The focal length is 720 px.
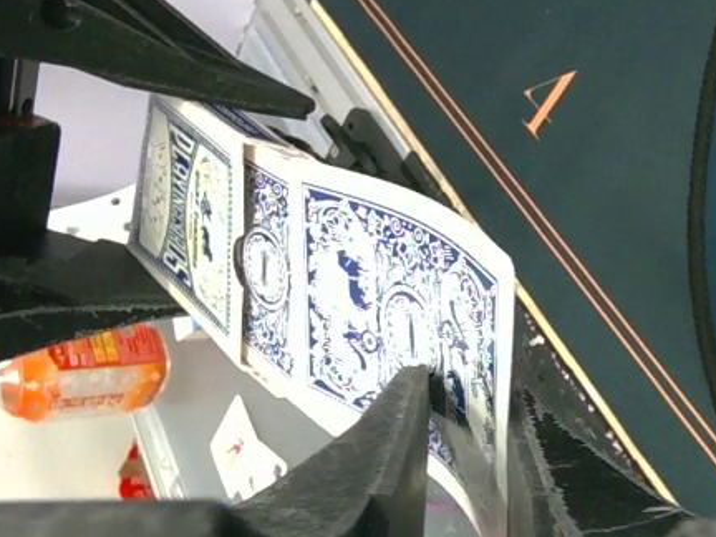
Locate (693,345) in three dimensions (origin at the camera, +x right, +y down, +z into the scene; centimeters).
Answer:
(16.3, 3.7, 32.9)

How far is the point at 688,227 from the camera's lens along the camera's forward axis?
33.1 cm

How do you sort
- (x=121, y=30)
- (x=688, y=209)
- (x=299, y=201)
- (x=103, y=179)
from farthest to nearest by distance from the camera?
(x=103, y=179), (x=688, y=209), (x=121, y=30), (x=299, y=201)

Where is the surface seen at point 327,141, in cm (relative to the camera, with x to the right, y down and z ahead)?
(-2.2, -10.1, 58.9)

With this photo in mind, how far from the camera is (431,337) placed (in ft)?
0.479

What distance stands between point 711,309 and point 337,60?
1.206ft

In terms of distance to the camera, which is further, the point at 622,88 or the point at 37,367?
the point at 37,367

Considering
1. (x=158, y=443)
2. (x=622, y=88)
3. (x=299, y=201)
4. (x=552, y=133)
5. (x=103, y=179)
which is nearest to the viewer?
(x=299, y=201)

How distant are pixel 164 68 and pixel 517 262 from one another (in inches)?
10.59

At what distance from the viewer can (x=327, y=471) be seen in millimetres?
92

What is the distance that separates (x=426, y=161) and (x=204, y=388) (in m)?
0.394

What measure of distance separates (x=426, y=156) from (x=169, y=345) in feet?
1.491

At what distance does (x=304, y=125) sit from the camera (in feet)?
2.011

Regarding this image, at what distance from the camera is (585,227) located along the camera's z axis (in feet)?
1.257

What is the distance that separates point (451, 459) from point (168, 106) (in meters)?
0.141

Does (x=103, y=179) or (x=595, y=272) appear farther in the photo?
(x=103, y=179)

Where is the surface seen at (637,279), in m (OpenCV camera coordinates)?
(0.145, 0.005, 0.356)

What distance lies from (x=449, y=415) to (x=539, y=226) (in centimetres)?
28.9

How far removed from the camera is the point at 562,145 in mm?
396

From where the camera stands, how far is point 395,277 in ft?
0.505

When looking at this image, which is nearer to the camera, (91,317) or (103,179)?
(91,317)

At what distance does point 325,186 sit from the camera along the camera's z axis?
167 mm

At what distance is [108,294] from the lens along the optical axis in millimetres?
235
